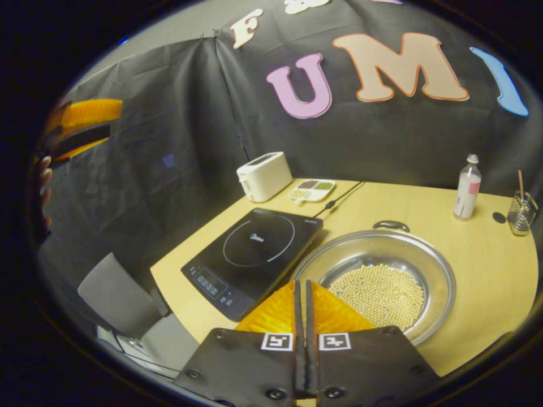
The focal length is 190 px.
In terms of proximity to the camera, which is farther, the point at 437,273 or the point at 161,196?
the point at 161,196

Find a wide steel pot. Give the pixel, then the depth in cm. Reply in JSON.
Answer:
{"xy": [436, 265], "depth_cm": 17.8}

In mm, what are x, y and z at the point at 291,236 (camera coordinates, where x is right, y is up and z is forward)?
(43, -81, 387)

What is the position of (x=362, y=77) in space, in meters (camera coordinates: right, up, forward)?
(0.252, 0.448, 0.370)

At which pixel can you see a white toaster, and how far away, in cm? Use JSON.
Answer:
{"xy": [265, 175], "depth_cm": 66.2}

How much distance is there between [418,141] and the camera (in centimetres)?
38.8

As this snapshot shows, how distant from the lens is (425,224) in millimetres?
331

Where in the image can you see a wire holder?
(521, 213)

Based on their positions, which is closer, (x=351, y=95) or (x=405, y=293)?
(x=405, y=293)

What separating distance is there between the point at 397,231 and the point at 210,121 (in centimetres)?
95.1

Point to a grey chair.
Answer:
(120,299)

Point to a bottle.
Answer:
[467,194]

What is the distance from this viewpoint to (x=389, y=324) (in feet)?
0.577

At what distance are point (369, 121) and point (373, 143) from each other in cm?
9.0

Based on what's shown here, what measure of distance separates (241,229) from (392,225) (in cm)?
37.1

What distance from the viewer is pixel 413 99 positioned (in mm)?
310

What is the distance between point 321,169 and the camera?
0.717 m

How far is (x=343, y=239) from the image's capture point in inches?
11.65

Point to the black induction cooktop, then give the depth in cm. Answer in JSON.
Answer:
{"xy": [255, 251], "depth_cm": 36.8}

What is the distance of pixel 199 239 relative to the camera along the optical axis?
0.583m

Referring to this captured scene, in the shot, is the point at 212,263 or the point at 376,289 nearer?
the point at 376,289

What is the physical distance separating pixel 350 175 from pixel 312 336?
68.1 cm

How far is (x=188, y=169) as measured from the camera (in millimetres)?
815
